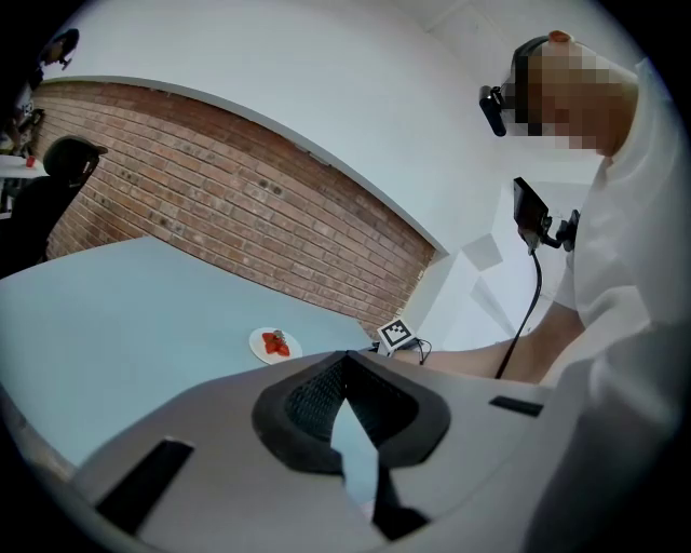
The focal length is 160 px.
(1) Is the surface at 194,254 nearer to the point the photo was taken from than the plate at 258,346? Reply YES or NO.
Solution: NO
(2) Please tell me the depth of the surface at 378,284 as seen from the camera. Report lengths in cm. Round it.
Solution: Its depth is about 101 centimeters.
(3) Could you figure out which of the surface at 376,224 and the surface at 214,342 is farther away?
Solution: I'd go with the surface at 376,224.
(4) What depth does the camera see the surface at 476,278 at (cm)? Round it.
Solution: 109 centimeters, roughly.
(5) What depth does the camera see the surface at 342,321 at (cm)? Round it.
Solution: I'd say 87 centimeters.
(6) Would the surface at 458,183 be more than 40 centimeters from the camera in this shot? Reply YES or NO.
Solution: YES
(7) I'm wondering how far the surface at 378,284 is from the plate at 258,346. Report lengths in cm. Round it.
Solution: It's about 77 centimeters.
